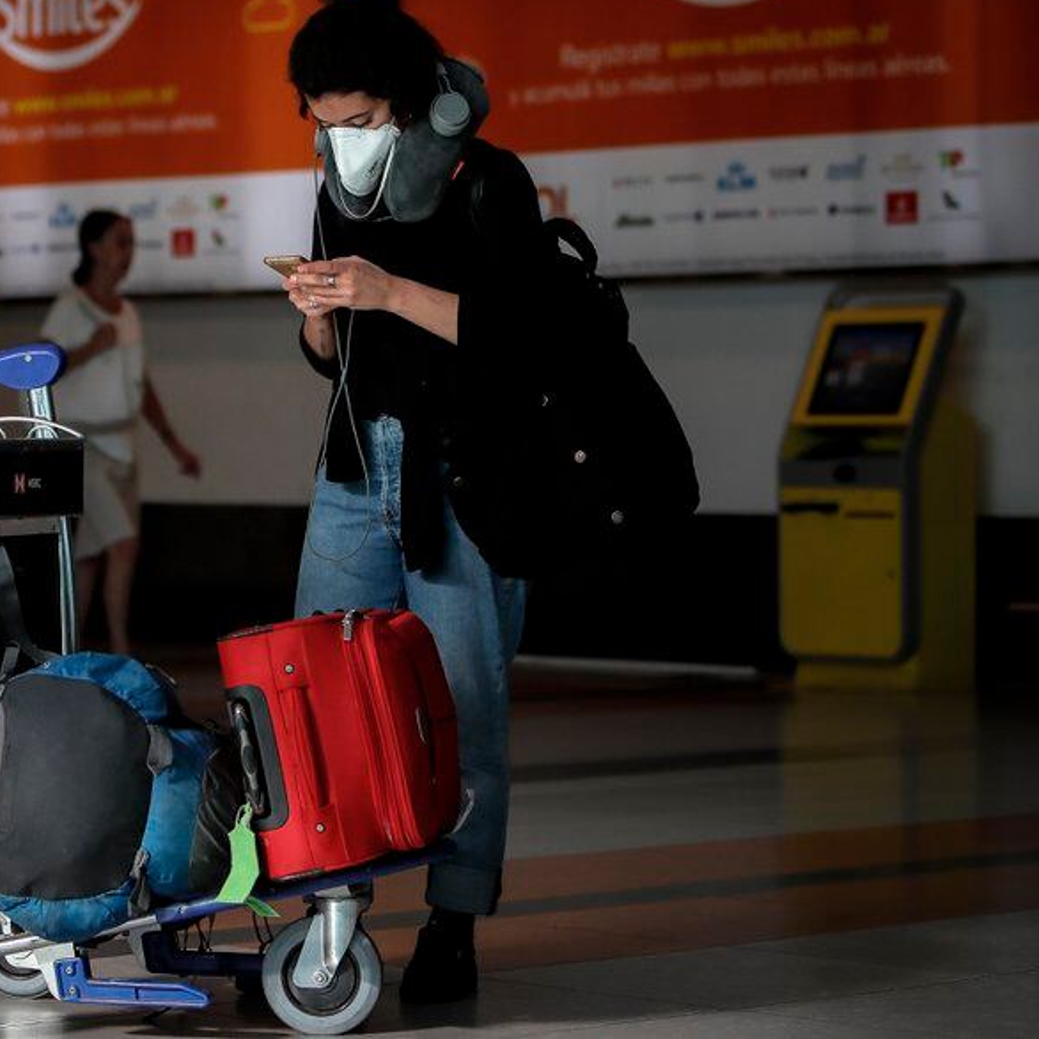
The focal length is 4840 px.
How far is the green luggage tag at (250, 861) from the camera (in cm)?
724.0
